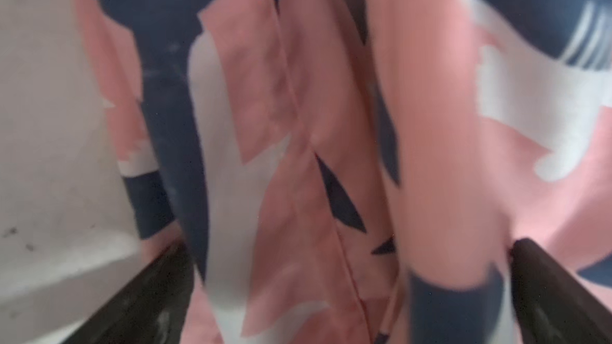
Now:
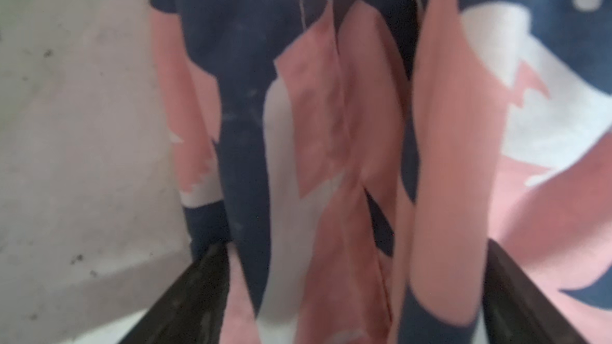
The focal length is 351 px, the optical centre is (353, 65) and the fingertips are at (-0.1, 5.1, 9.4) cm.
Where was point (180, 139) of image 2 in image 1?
[112, 104]
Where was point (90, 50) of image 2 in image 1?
[8, 11]
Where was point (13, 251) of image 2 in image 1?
out of view
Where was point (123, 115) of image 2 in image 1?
[50, 81]
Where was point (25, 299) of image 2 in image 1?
out of view
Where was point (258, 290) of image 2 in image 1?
[201, 258]
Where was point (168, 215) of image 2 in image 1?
[108, 186]
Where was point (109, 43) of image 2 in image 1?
[29, 4]
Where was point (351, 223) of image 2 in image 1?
[302, 191]
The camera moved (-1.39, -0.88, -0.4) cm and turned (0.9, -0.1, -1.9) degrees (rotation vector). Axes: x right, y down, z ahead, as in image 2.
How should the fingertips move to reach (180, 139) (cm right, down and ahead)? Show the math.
Match in image 1: (112, 104)
Lens distortion: small
With the camera's turn undone = (112, 104) rotated by (-0.9, 0.1, 1.9) degrees = (111, 102)
Shift in x = 111 - 180 = -69 px
Pixels from centre = 111 - 353 = -242 px
Depth = (focal length * move right - pixels from centre * move ahead) / shift = (351 * (-1.39) - (-242) * (-0.4)) / (-69) = (-487.89 - 96.8) / (-69) = -584.69 / (-69) = 8.5 cm
Right of the camera = (x - centre x) * depth / focal length = (180 - 353) * 8.5 / 351 = -4.2 cm
Down from the camera = (y - centre y) * depth / focal length = (139 - 65) * 8.5 / 351 = 1.8 cm
From the fingertips = (right, down, depth) - fingertips = (-4.2, 1.8, 8.5) - (-0.1, 5.1, 9.4) = (-4.1, -3.3, -0.9) cm
Between the fingers? no
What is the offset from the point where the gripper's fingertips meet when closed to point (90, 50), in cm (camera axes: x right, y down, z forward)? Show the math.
Match in image 1: (8, 11)
Lens distortion: small
With the camera's turn undone = (8, 11) rotated by (-0.9, 0.1, 1.9) degrees = (12, 5)
Shift in x = 12 - 90 = -78 px
Pixels from centre = 12 - 353 = -341 px
Depth = (focal length * move right - pixels from centre * move ahead) / shift = (351 * (-1.39) - (-341) * (-0.4)) / (-78) = (-487.89 - 136.4) / (-78) = -624.29 / (-78) = 8.0 cm
Right of the camera = (x - centre x) * depth / focal length = (90 - 353) * 8.0 / 351 = -6.0 cm
Down from the camera = (y - centre y) * depth / focal length = (50 - 65) * 8.0 / 351 = -0.3 cm
From the fingertips = (right, down, depth) - fingertips = (-6.0, -0.3, 8.0) - (-0.1, 5.1, 9.4) = (-5.9, -5.4, -1.4) cm
Between the fingers? no
